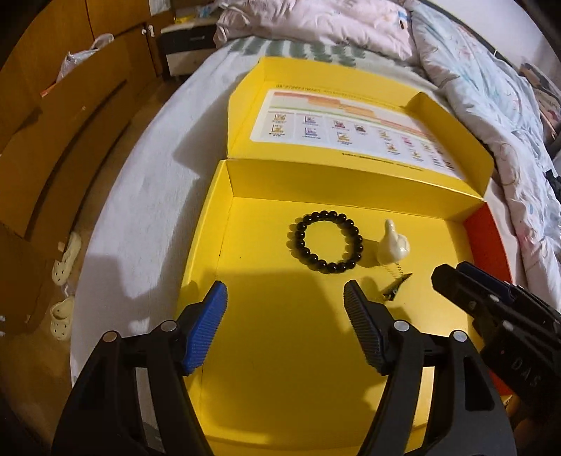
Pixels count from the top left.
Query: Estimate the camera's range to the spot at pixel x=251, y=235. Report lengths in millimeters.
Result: Around 210 mm
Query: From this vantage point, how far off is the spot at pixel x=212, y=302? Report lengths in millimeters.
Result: Around 94 mm
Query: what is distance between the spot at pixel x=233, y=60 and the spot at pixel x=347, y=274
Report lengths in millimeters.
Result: Around 525 mm
